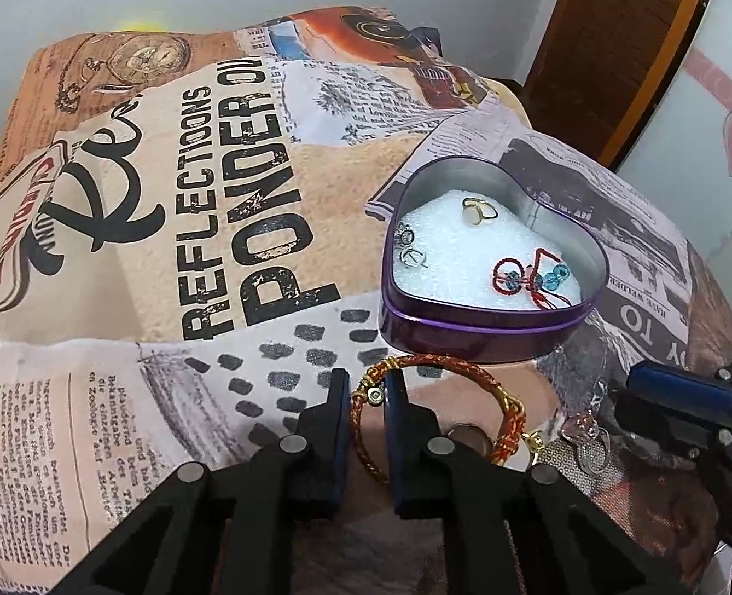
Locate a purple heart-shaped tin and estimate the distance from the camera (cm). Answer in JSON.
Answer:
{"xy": [478, 327], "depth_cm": 10.9}

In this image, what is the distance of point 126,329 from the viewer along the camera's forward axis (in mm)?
114

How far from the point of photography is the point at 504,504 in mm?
60

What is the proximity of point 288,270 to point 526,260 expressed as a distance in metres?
0.106

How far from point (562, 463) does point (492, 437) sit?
35 mm

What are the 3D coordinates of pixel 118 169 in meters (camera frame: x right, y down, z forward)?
(-0.161, -0.083, 0.164)

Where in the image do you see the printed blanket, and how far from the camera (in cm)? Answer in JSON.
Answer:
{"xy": [205, 218], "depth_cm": 16.2}

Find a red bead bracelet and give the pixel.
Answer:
(530, 278)

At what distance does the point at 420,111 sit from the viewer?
270 millimetres

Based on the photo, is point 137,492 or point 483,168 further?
point 483,168

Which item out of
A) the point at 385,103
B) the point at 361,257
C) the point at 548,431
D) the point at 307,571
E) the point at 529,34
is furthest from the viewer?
the point at 529,34

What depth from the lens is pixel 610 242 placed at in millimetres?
171

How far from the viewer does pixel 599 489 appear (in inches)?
3.82

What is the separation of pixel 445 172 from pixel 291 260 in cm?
8.8

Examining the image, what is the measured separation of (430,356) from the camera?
0.421 feet

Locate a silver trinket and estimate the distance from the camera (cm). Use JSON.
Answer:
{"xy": [591, 439], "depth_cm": 11.1}

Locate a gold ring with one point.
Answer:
(478,211)

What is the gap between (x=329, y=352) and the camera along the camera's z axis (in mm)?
129

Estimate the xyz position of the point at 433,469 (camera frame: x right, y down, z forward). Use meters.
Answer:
(0.016, 0.042, 0.073)

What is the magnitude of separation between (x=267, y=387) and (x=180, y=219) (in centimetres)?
10.6

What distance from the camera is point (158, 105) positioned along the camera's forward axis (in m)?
0.194
